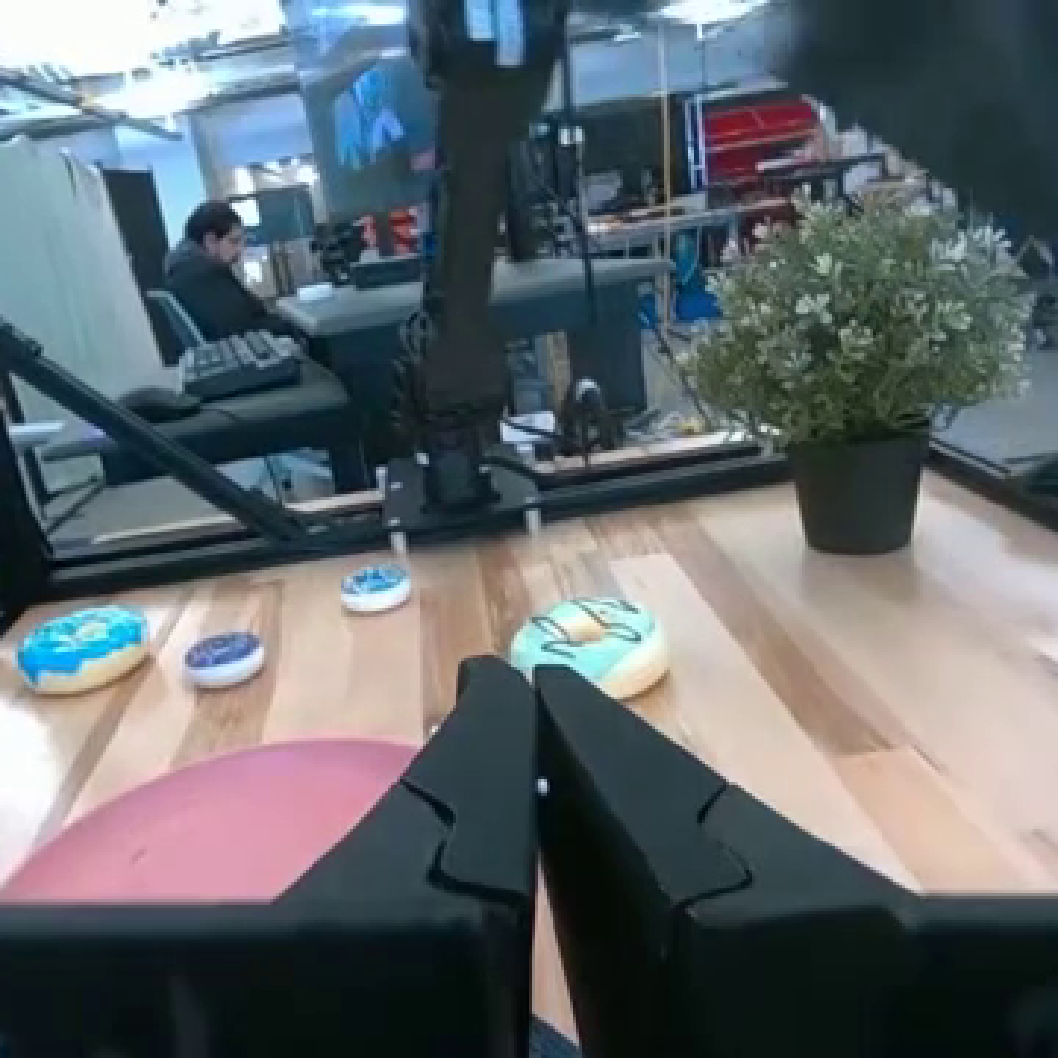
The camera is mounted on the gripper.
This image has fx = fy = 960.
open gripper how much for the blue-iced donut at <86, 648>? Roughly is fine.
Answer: 8 cm
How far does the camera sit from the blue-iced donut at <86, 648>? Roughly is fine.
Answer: 61 cm
